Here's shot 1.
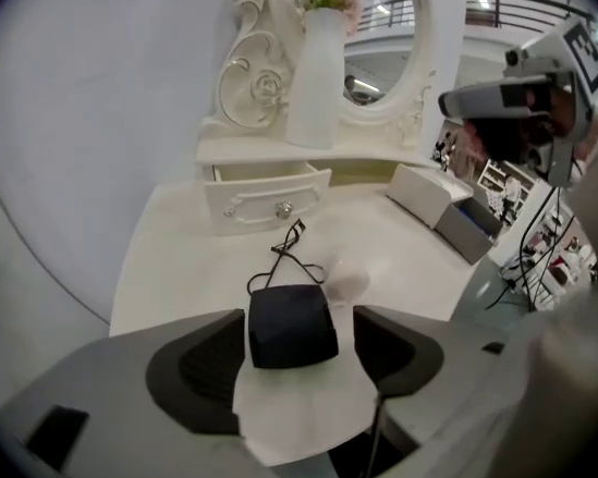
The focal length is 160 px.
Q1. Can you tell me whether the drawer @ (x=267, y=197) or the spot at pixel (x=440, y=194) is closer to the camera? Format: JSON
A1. {"estimate": "drawer @ (x=267, y=197)"}

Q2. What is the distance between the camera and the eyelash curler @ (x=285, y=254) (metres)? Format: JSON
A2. {"estimate_m": 0.190}

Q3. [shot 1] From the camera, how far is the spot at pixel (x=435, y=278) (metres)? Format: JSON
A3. {"estimate_m": 0.196}

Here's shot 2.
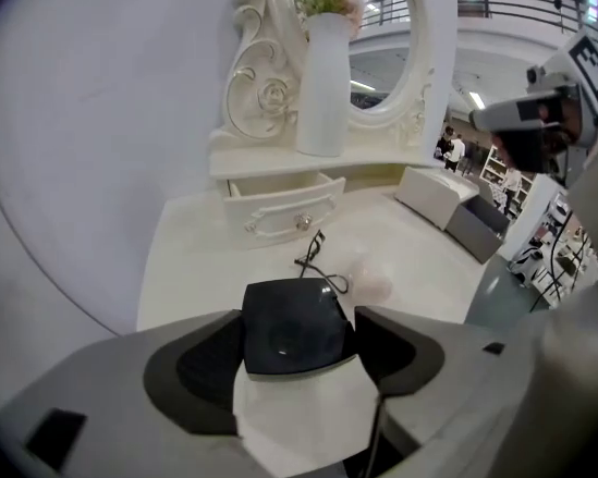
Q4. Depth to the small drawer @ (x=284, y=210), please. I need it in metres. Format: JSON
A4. {"estimate_m": 0.192}

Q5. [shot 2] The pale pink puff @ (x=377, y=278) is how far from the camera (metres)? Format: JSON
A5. {"estimate_m": 0.153}

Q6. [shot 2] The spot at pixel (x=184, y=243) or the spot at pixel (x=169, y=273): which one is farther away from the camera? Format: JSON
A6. {"estimate": "spot at pixel (x=184, y=243)"}

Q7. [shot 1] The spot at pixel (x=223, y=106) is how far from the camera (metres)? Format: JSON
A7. {"estimate_m": 0.221}

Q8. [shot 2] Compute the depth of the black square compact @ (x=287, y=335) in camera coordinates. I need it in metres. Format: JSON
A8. {"estimate_m": 0.101}

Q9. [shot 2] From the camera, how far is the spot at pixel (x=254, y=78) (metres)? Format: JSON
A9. {"estimate_m": 0.205}

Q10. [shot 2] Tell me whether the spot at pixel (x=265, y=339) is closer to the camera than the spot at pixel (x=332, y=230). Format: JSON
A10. {"estimate": true}

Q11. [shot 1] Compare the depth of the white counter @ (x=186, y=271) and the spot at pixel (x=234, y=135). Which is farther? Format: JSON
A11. {"estimate": "spot at pixel (x=234, y=135)"}

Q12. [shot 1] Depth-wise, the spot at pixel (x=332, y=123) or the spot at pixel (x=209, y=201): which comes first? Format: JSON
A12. {"estimate": "spot at pixel (x=209, y=201)"}

